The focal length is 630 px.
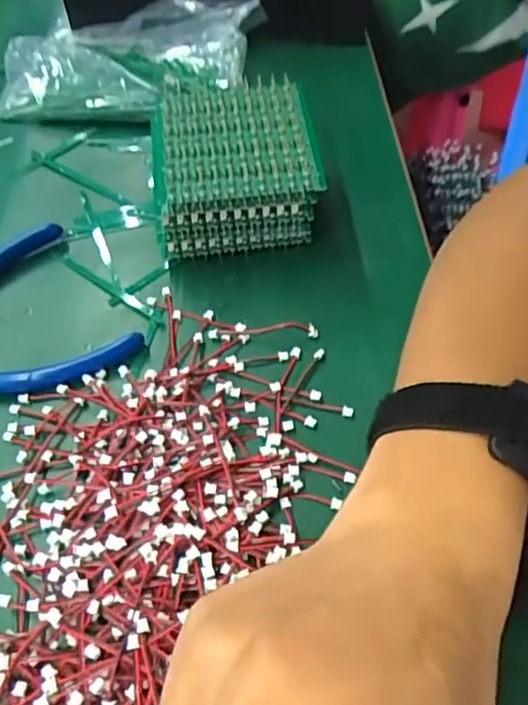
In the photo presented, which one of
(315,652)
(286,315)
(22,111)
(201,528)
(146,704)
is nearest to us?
(315,652)

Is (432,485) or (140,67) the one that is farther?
(140,67)

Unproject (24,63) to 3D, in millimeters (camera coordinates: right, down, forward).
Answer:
(-176, -213, 464)

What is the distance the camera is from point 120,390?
0.999 ft

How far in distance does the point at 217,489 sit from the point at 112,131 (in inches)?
11.19

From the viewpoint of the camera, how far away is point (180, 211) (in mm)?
320

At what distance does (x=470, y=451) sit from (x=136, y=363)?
17.6cm

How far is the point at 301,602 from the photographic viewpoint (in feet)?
0.498

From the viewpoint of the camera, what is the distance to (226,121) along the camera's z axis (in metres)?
0.344

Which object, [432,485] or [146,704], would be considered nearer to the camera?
[432,485]

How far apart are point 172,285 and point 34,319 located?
0.075m

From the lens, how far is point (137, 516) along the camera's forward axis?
0.843ft

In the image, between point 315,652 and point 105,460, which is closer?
point 315,652

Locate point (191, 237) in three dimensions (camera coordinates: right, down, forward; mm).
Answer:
(-39, -61, 335)

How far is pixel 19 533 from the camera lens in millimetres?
262

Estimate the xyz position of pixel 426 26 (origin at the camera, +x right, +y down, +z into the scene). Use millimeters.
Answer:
(239, -477, 915)

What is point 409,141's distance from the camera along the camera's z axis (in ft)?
3.789

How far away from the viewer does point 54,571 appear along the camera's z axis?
24.3cm

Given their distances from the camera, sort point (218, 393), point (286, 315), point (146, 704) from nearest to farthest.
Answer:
point (146, 704), point (218, 393), point (286, 315)

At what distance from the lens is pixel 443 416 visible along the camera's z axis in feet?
0.702

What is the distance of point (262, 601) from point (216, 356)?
0.540 feet

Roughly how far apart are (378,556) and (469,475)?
42mm

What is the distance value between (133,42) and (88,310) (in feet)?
0.904
